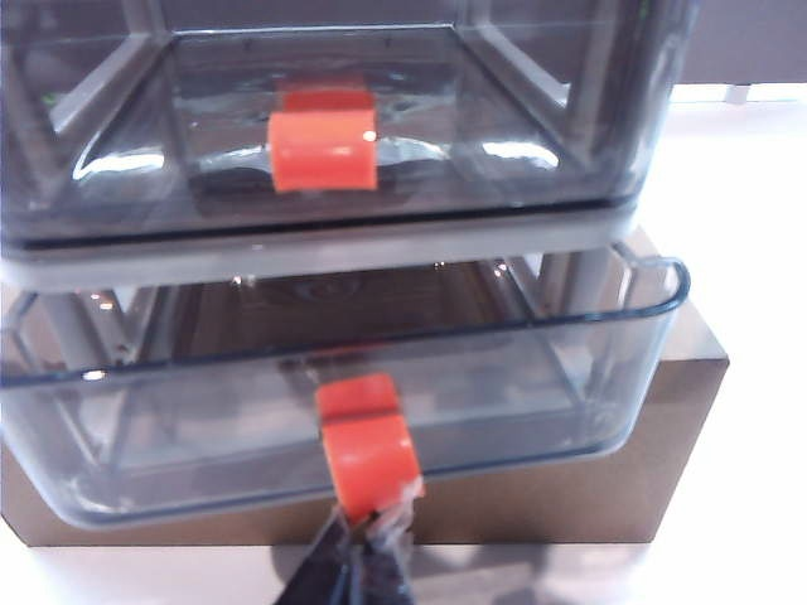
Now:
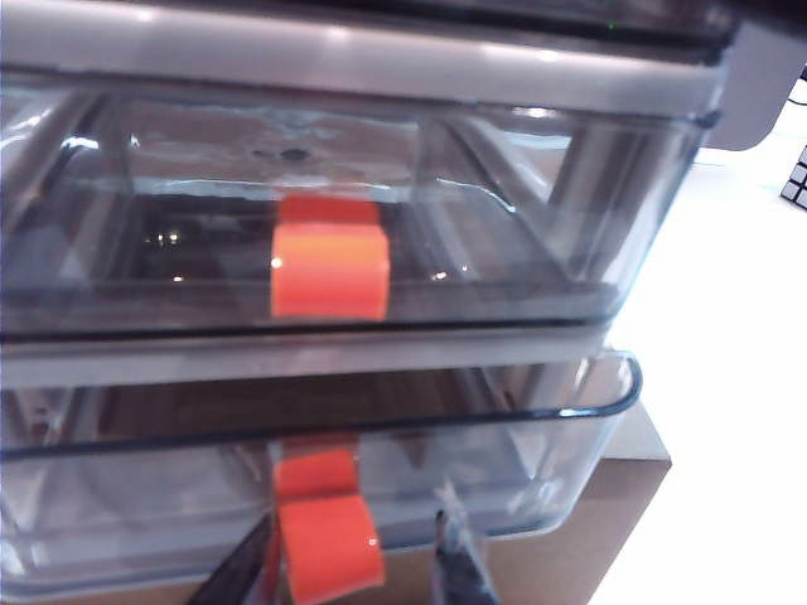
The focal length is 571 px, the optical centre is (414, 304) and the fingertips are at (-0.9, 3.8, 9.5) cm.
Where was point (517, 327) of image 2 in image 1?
[535, 213]
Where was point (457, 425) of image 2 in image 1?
[489, 332]
